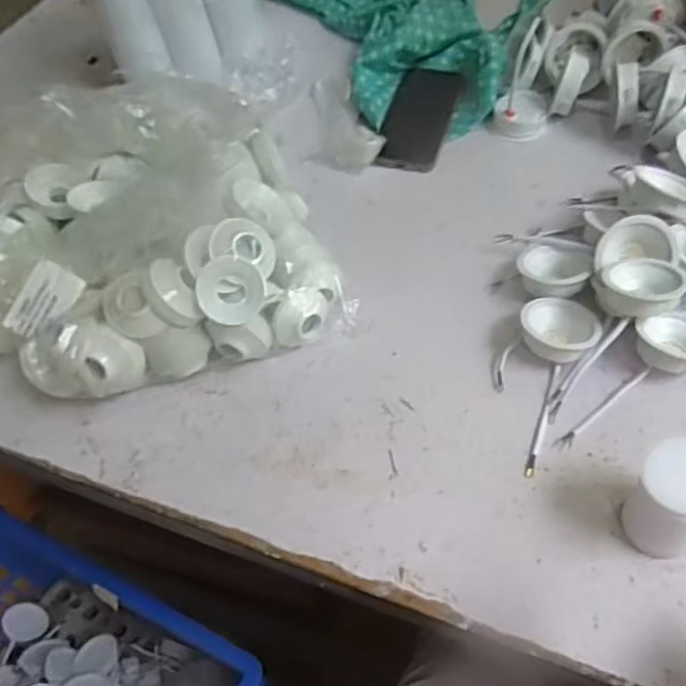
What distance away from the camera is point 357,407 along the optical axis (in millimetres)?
592

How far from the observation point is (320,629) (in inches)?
43.00

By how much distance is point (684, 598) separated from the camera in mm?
433

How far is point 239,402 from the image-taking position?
622mm

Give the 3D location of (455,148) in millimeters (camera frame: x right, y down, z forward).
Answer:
(132, -216, 782)

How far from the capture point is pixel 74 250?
659 mm

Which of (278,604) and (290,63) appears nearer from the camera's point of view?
(290,63)

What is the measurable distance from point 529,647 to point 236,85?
0.709m

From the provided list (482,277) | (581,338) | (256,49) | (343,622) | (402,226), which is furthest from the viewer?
(343,622)

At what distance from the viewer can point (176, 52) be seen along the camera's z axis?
0.898m

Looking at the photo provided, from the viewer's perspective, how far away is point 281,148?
0.834 meters

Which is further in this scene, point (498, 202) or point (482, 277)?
point (498, 202)

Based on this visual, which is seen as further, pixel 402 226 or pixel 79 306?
pixel 402 226

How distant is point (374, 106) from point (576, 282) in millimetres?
364

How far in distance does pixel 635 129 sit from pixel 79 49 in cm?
72.9

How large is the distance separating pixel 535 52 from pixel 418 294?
35.2 centimetres

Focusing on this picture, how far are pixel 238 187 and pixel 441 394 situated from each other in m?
0.264

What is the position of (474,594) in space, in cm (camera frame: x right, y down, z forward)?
(9.8, 18.8, 46.5)

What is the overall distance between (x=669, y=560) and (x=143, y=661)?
37.52 inches

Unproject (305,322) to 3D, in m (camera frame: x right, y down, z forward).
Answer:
(-0.031, -0.016, 0.617)

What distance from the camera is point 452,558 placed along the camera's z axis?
1.596 ft

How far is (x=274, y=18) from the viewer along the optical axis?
95.0cm

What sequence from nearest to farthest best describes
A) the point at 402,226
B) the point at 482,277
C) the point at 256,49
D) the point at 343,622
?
the point at 482,277 → the point at 402,226 → the point at 256,49 → the point at 343,622
